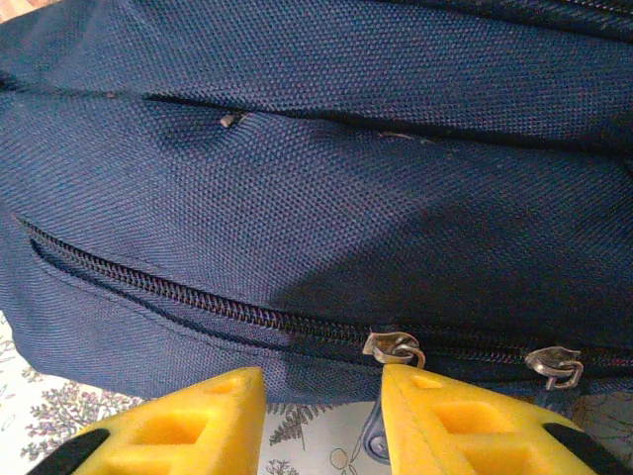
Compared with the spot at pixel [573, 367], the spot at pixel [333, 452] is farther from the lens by 3 inches.
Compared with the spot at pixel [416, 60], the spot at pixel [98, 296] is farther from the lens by 1 inch.
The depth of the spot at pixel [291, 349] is 4 inches.
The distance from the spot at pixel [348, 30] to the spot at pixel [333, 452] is 7 inches.
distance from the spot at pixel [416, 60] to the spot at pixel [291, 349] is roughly 3 inches
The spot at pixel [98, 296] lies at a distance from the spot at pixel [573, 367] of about 5 inches.
